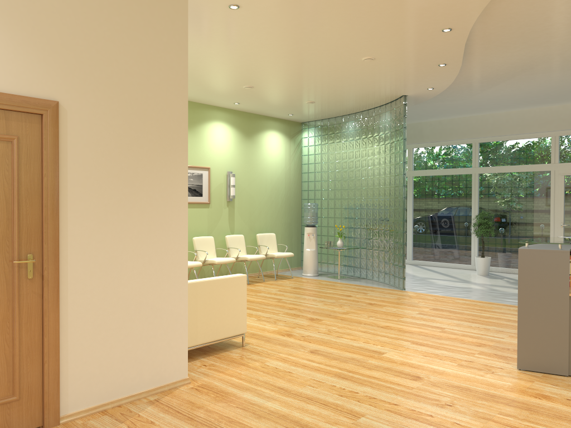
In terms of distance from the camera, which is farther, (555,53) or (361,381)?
(555,53)

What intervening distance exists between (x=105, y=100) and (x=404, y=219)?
610cm

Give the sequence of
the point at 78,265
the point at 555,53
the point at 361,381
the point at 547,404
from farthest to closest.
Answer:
the point at 555,53 > the point at 361,381 > the point at 547,404 > the point at 78,265

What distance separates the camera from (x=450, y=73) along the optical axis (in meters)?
7.06

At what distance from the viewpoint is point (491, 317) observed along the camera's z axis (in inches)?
253

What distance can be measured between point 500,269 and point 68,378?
9801mm

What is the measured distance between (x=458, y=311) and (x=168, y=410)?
15.2ft

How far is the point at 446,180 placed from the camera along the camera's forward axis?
11.7 m

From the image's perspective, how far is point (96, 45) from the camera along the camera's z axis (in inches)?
134

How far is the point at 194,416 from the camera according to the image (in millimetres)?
3385

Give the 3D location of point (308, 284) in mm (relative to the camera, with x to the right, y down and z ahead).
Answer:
(427, 1302, 9125)

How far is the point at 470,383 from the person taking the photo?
4.03m

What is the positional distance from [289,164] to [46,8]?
315 inches

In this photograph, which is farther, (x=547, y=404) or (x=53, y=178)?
(x=547, y=404)

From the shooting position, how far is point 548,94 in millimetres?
9015

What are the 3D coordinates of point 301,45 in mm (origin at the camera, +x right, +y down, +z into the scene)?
(196, -1998, 5878)

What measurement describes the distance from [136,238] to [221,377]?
141 cm

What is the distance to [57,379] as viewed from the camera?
10.6 ft

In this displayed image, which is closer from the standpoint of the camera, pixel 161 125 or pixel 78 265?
pixel 78 265

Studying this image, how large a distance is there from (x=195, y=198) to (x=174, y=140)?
5283 millimetres

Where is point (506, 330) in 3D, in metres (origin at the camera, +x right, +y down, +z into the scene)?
(2.58, 1.36, 5.77)

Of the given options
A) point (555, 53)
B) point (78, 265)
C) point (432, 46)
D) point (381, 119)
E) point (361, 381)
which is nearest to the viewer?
point (78, 265)

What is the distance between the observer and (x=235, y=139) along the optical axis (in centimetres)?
981
